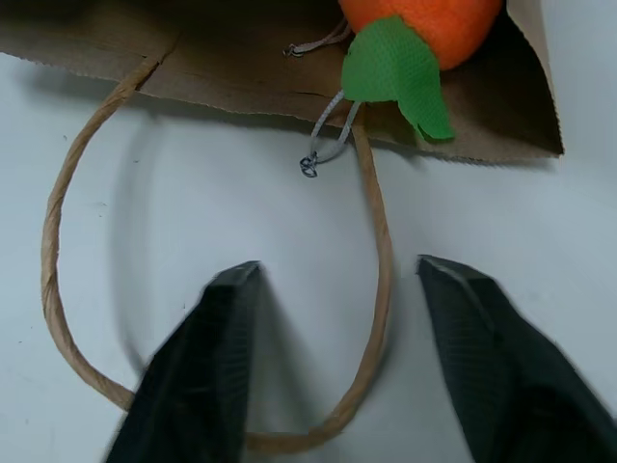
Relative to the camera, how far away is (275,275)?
0.106m

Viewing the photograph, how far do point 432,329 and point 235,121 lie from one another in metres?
0.086

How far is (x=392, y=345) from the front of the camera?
96 mm

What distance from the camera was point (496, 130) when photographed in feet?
0.391

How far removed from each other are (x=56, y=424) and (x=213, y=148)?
0.275 ft

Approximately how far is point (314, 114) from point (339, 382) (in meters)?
0.077

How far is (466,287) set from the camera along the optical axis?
0.076 meters

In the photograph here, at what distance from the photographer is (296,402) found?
90 millimetres

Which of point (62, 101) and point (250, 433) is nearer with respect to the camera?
point (250, 433)

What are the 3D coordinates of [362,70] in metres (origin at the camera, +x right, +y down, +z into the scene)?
(0.016, -0.043, 0.102)

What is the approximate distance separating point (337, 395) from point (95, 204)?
0.087m

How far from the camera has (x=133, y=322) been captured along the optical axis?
9.8 cm

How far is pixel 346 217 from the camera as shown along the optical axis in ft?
0.368

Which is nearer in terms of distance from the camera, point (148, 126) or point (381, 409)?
point (381, 409)

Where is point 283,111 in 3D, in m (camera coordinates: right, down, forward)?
(-0.006, -0.037, 0.117)

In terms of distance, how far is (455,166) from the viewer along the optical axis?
121 millimetres

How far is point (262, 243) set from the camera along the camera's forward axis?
0.109 meters

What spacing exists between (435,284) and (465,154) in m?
0.050

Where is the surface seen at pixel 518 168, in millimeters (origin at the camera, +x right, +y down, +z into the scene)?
(69, -20, 122)
